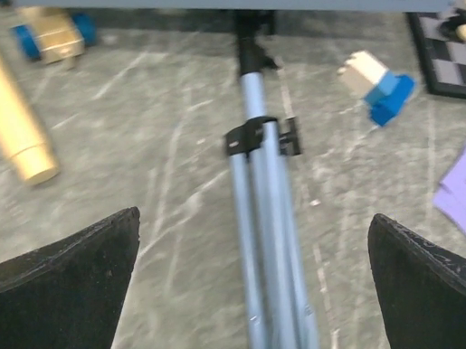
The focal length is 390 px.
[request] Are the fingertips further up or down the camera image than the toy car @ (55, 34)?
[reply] down
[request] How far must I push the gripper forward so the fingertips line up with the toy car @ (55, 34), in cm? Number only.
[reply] 22.4
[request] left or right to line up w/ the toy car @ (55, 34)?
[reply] left
